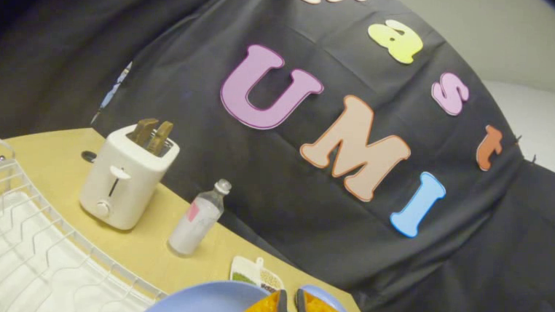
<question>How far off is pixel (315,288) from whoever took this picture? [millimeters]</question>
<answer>540 millimeters from the camera.</answer>
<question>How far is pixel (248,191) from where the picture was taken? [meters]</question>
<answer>I'd say 0.753 meters.</answer>
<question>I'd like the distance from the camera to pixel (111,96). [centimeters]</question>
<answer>It's about 66.3 centimeters away.</answer>
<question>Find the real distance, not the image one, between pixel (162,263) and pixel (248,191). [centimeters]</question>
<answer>43.2 centimeters</answer>
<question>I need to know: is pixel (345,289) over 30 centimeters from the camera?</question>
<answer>yes</answer>
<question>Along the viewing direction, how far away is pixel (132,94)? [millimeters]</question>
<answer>The camera is 675 millimeters from pixel (132,94).</answer>
